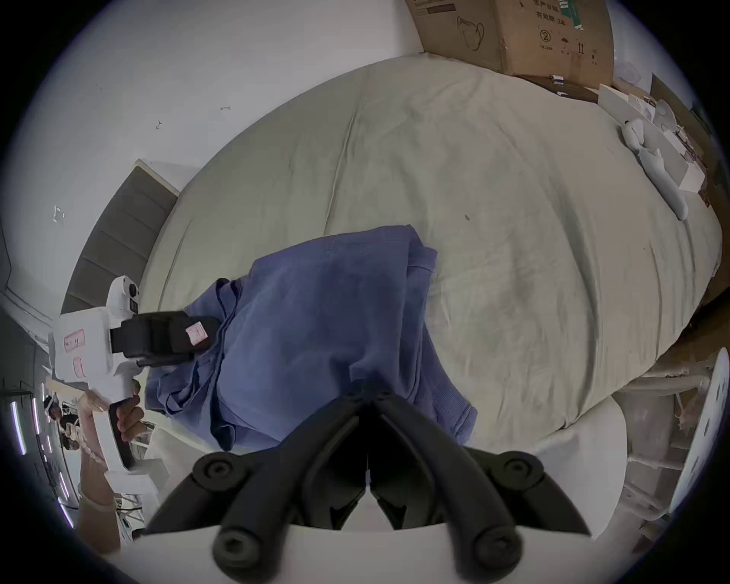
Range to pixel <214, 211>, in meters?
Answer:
approximately 0.381 m
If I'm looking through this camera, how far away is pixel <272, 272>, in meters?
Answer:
approximately 0.207 m
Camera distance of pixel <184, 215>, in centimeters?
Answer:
approximately 52.9 cm
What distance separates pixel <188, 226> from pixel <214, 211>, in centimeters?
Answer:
approximately 16.7 cm
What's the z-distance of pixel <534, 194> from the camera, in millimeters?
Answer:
approximately 147 mm
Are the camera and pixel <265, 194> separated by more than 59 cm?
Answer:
no
